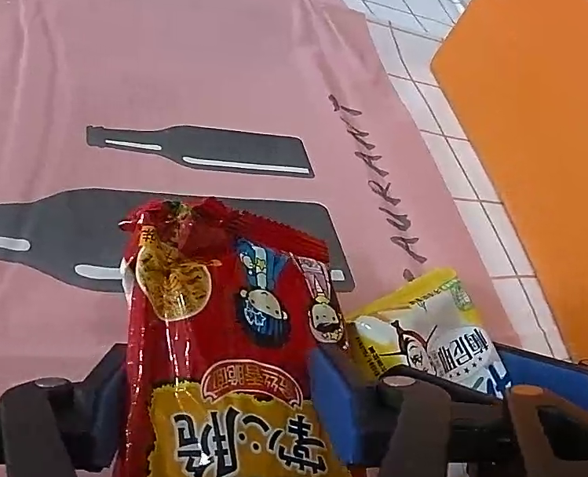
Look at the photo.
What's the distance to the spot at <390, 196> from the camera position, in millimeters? About 273 mm.
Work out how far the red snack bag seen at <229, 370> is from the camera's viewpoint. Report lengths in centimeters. About 14 cm.
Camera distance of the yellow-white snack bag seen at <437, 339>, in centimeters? About 20 cm.
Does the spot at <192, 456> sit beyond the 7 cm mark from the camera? Yep.
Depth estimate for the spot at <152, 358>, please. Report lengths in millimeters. About 132 mm.
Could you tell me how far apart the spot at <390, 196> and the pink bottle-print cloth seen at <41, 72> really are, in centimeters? About 17 cm.
